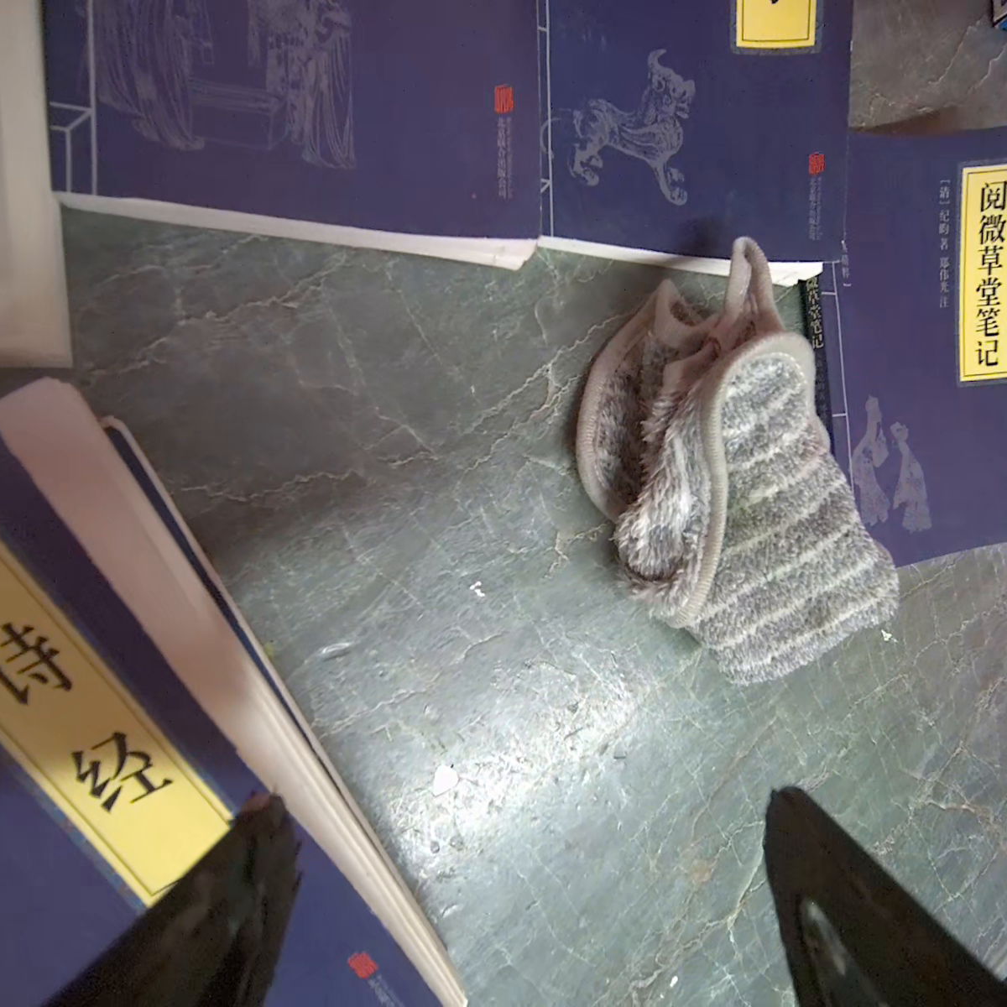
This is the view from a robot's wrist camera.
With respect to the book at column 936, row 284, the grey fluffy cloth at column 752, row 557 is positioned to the left in the frame.
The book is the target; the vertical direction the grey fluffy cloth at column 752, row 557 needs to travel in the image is up.
